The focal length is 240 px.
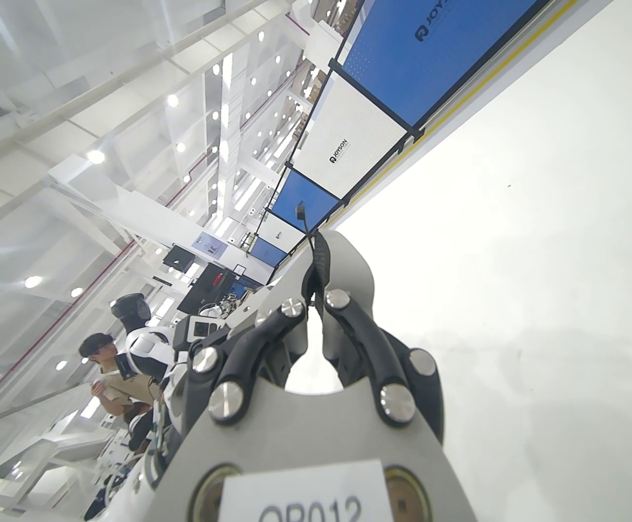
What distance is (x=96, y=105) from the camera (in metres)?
4.371

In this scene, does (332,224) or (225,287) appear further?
(225,287)

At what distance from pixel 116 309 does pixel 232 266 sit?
4080 millimetres

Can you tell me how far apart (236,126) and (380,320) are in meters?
7.927

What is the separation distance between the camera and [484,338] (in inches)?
7.28

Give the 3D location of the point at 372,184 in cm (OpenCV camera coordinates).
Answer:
(64.9, -77.3, 272.5)

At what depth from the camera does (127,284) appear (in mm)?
6057

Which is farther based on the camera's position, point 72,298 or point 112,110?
point 72,298

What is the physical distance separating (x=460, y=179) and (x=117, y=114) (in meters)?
6.549

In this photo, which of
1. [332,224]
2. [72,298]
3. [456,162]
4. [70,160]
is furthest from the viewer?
[72,298]

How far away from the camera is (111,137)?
4483 mm

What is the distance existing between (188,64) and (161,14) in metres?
0.893

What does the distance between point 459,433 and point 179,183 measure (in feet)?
25.886

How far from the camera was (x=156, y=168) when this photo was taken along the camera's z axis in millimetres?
5927

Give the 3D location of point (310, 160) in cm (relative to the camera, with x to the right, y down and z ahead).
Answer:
(-10.7, -117.5, 299.0)

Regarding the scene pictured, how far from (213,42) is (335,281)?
307.15 inches

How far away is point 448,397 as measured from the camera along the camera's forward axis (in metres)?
0.183

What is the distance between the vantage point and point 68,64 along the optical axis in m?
3.940

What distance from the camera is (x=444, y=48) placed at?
1685 millimetres

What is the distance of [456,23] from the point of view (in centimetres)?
156.2

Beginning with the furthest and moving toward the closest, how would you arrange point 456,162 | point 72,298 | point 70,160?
point 72,298 > point 70,160 > point 456,162

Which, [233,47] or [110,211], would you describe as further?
[233,47]

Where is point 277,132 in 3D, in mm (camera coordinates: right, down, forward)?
(-1321, -3648, 7024)
